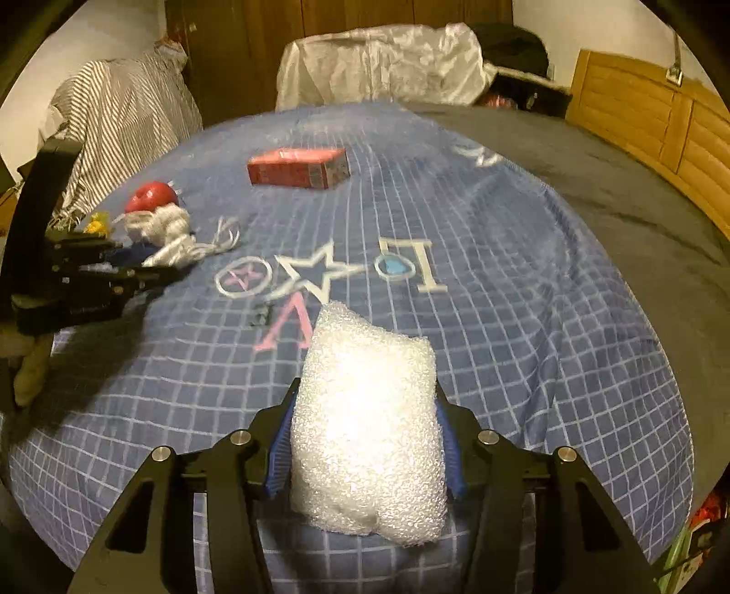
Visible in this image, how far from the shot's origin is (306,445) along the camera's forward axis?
86 mm

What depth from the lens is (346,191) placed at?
0.869 ft

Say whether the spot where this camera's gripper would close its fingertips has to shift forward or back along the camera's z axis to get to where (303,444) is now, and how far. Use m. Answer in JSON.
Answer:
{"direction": "back", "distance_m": 0.043}

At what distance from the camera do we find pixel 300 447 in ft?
0.28

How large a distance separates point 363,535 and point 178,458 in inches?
2.60

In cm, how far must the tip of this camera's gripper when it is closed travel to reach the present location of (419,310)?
5.1

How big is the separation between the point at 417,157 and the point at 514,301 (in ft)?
0.94

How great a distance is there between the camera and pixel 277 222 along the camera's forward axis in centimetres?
22.8

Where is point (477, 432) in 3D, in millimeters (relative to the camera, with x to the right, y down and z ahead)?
(35, 37, 78)

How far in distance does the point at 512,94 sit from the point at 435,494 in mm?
1613

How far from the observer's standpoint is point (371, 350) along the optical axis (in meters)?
0.12

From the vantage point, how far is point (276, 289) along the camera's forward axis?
16.4cm

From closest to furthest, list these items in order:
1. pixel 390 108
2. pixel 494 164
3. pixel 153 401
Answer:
pixel 153 401
pixel 494 164
pixel 390 108

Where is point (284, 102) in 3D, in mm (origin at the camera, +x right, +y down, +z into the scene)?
(-400, -1062, 1067)

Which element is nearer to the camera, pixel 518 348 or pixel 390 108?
pixel 518 348

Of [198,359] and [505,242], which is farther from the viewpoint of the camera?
[505,242]

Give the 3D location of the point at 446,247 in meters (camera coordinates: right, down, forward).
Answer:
(0.057, -0.047, 0.187)

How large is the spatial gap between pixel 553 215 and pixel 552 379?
20.7 centimetres

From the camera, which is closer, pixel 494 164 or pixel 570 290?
pixel 570 290

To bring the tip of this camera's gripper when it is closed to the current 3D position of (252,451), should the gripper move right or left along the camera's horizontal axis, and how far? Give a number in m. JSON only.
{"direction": "left", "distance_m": 0.033}

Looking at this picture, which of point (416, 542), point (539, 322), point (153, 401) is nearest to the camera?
point (416, 542)

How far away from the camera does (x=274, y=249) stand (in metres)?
0.20

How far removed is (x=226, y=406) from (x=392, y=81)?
5.000ft

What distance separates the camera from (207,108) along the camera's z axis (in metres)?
1.69

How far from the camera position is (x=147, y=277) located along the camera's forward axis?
0.15 metres

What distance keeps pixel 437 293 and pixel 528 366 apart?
0.07 metres

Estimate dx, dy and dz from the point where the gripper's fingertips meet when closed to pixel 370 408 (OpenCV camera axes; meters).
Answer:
(0.001, -0.003, -0.032)
